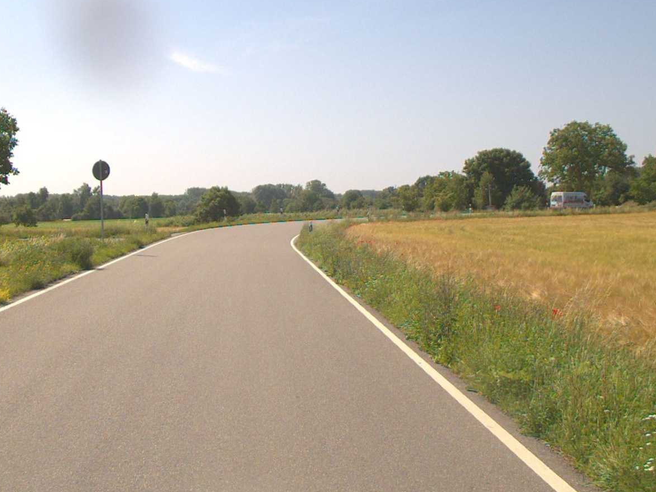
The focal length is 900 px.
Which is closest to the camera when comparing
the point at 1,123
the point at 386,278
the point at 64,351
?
the point at 64,351

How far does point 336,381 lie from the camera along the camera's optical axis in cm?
820

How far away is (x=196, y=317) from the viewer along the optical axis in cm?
1262

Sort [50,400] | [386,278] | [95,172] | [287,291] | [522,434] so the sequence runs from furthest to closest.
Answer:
1. [95,172]
2. [287,291]
3. [386,278]
4. [50,400]
5. [522,434]

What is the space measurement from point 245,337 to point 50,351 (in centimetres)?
238

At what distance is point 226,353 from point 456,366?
238cm

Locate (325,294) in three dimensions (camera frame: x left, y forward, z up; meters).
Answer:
(0.05, 16.48, -0.83)

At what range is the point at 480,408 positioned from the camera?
7.60m

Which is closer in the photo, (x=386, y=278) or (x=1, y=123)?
(x=386, y=278)

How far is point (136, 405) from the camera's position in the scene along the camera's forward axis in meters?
6.96

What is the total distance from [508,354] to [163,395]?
2.91 metres

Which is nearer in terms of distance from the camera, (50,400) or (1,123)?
(50,400)

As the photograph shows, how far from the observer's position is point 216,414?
680 centimetres

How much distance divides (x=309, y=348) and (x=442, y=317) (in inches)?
59.1

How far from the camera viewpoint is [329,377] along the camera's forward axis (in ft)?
27.1

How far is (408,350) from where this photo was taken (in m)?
10.1

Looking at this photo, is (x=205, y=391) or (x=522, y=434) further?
(x=205, y=391)

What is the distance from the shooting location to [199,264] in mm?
23814

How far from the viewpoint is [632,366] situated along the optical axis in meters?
6.95

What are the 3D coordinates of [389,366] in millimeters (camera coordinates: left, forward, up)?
(-600, 9032, -1138)

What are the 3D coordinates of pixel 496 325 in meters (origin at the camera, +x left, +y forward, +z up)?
(-1.75, 9.58, -0.79)

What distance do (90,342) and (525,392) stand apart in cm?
528

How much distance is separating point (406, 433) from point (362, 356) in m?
3.34
